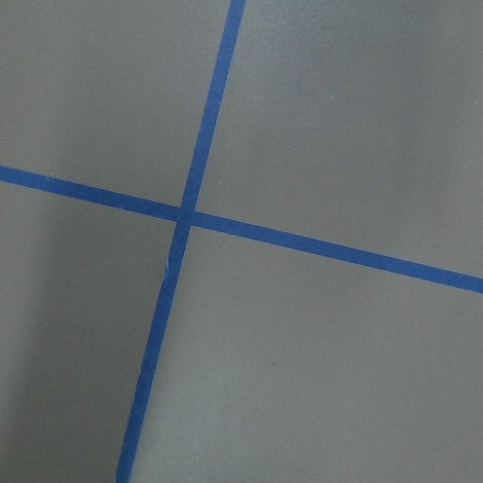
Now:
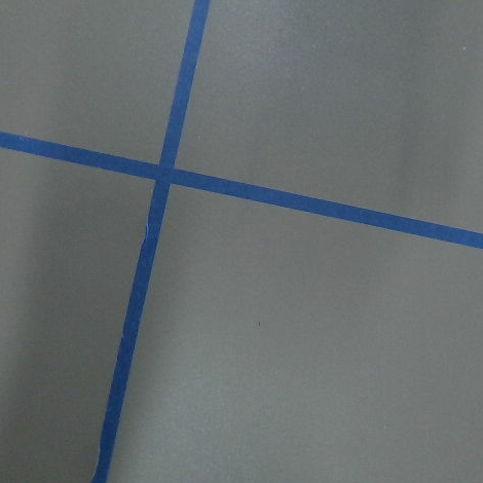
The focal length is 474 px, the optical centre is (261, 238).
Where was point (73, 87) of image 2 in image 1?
[99, 131]
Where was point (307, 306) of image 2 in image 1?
[320, 347]
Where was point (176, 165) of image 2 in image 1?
[197, 208]
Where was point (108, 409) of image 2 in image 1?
[124, 444]
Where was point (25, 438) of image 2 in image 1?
[42, 471]
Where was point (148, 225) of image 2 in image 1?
[168, 265]
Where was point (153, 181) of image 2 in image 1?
[175, 223]
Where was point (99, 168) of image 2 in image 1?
[122, 209]
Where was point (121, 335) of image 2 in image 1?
[139, 372]
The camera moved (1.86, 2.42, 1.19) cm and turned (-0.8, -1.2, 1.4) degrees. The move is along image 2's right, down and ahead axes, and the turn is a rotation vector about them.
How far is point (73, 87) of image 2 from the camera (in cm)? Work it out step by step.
In image 1: (99, 131)
Lens distortion: small
With the camera's turn undone = (99, 131) rotated by (0.8, 1.2, -1.4) degrees = (107, 129)
Shift in y = 129 - 87 = 42 px
Pixels from centre = 129 - 238 = -109 px
Depth = (focal length · move down - pixels from centre · move ahead) / shift = (474 · 2.42 - (-109) · 1.19) / 42 = (1147.08 - (-129.71)) / 42 = 1276.79 / 42 = 30.4 cm
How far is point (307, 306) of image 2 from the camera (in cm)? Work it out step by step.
In image 1: (320, 347)
Lens distortion: small
With the camera's turn undone = (320, 347) rotated by (0.8, 1.2, -1.4) degrees = (332, 339)
Shift in y = 339 - 306 = 33 px
Pixels from centre = 339 - 238 = 101 px
Depth = (focal length · move down - pixels from centre · move ahead) / shift = (474 · 2.42 - 101 · 1.19) / 33 = (1147.08 - 120.19) / 33 = 1026.89 / 33 = 31.1 cm
